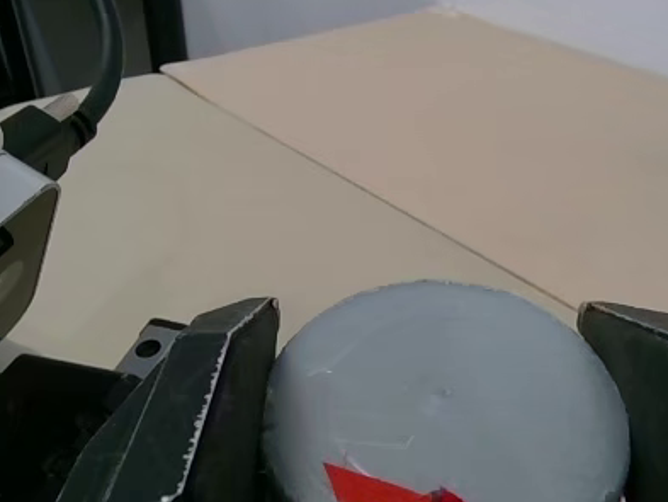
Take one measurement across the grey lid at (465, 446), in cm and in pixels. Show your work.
True span ~ 4.3 cm
Edges: (264, 446), (628, 446)
Span in the image = 628 - 264 = 364 px
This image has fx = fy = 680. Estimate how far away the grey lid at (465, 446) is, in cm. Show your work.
Depth = focal length * true span / span in the image = 680 * 4.3 / 364 = 8.0 cm
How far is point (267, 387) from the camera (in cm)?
8.6
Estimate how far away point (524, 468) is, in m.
0.075
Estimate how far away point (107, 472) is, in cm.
6.0
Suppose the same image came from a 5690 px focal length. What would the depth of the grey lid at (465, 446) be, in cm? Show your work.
Depth = focal length * true span / span in the image = 5690 * 4.3 / 364 = 67.2 cm
